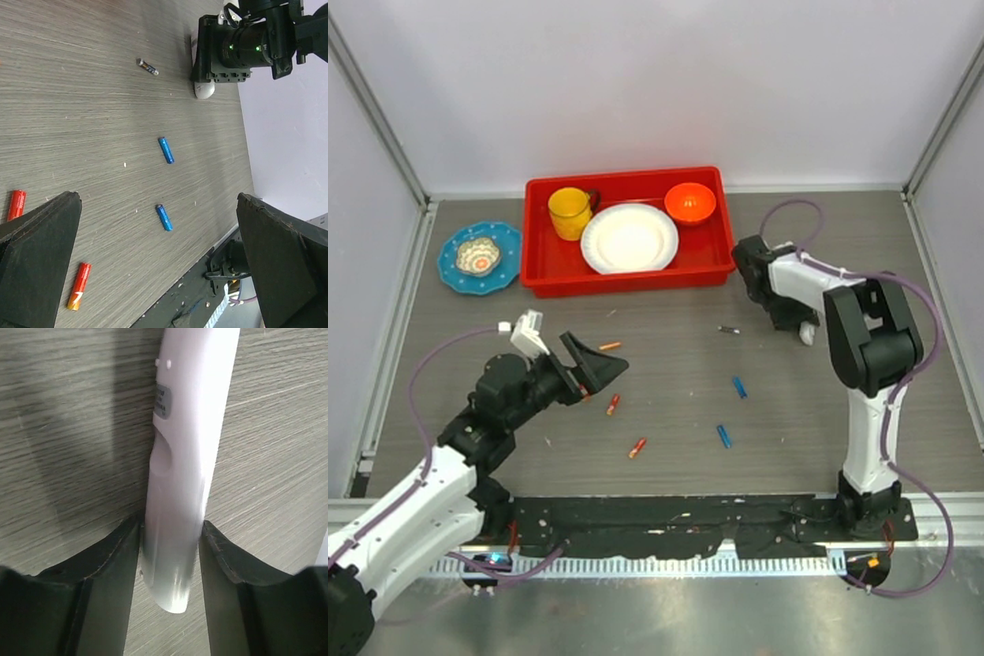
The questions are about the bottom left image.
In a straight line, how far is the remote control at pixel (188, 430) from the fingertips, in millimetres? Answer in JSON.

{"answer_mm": 58}

